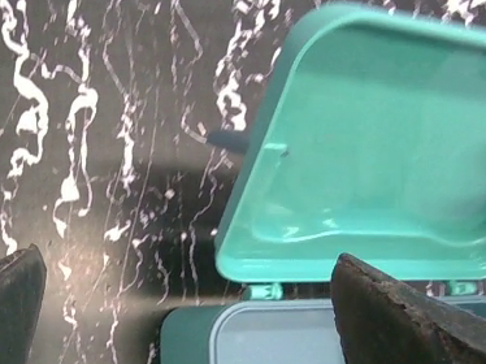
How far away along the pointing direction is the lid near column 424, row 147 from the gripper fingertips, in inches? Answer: approx. 5 inches
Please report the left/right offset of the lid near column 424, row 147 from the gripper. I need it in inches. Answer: 5 inches to the right
